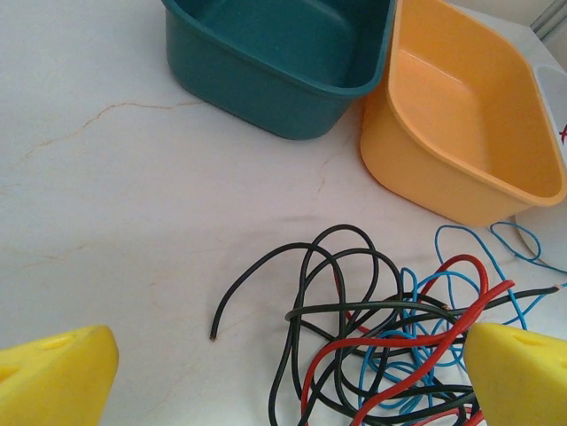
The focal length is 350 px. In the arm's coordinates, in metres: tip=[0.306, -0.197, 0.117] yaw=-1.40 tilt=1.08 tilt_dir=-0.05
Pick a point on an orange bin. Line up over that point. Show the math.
Orange bin: pixel (461, 133)
Going straight down, the gripper lands at: (213, 388)
Offset right in the picture ~ 0.233 m
Offset up in the picture ~ 0.248 m
Picture right, in the arm's axes = (cos(yaw), sin(yaw)) = (cos(-1.40), sin(-1.40)) = (0.170, -0.985)
Picture up, in the arm's axes = (-sin(yaw), cos(yaw)) = (0.985, 0.170)
Move = offset right * picture right + offset up * picture up = 0.233 * (0.170, -0.985) + 0.248 * (0.985, 0.170) = (0.284, -0.187) m
Goal = tip + move = (0.306, -0.197) + (0.284, -0.187) = (0.590, -0.384) m
Distance to move = sqrt(0.284**2 + (-0.187)**2) = 0.340 m
Lined up before the move (within 0.02 m)? 0.340 >= 0.02, so no
